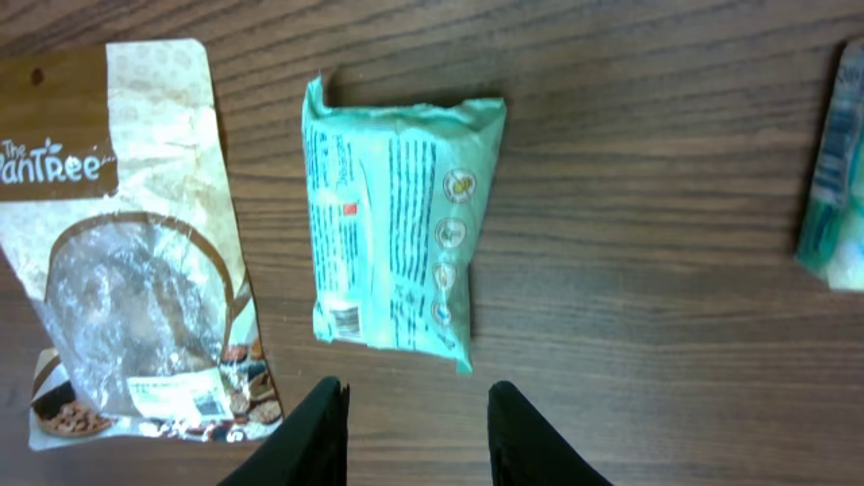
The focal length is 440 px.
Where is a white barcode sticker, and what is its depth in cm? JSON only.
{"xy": [186, 396], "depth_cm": 24.7}
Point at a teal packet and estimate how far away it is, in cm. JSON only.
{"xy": [402, 159], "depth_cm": 15.4}
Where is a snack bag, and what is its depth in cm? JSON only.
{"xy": [122, 238], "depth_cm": 20.6}
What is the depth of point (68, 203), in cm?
19.8
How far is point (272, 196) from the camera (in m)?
0.210
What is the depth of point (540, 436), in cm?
6.8
